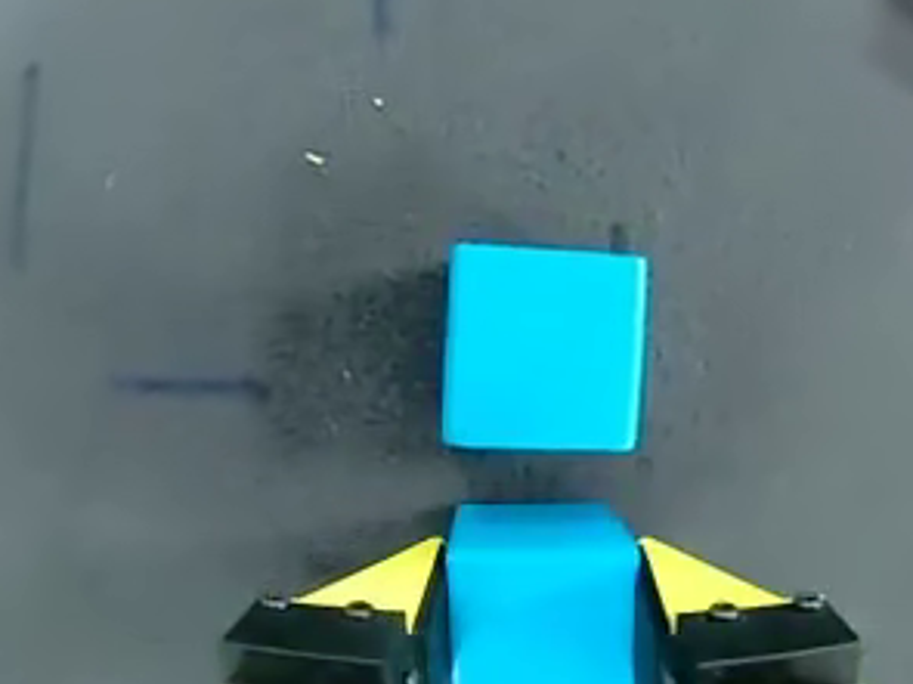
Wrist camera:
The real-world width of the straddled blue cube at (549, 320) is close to 30 mm.
